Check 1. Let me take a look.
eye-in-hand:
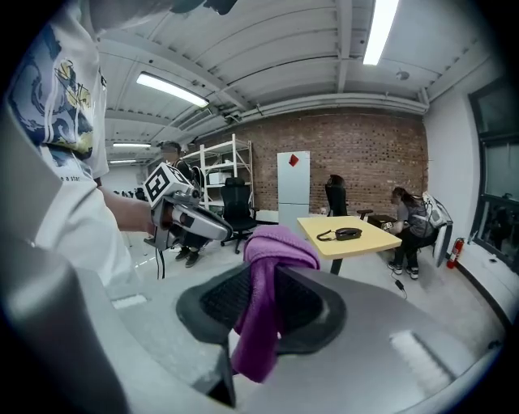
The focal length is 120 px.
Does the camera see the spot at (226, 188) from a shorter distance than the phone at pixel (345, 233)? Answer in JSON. {"answer": false}
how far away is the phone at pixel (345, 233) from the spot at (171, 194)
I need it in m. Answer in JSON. {"answer_m": 0.78}
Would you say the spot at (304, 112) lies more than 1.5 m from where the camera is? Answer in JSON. {"answer": true}
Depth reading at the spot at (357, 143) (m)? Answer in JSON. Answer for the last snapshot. {"answer_m": 1.73}
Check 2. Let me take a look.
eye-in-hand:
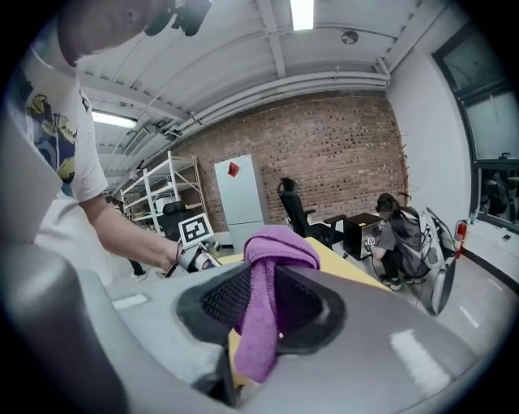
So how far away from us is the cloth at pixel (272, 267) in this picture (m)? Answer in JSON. {"answer_m": 0.10}
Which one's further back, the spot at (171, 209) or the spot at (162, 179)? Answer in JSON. {"answer": "spot at (162, 179)"}
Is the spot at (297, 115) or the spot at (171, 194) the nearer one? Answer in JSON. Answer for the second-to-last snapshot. {"answer": "spot at (171, 194)"}
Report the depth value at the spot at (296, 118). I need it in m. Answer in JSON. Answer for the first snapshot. {"answer_m": 2.08}
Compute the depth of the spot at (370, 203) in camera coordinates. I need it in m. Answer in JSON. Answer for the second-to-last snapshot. {"answer_m": 1.85}
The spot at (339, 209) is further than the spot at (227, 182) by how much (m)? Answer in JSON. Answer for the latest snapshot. {"answer_m": 0.28}
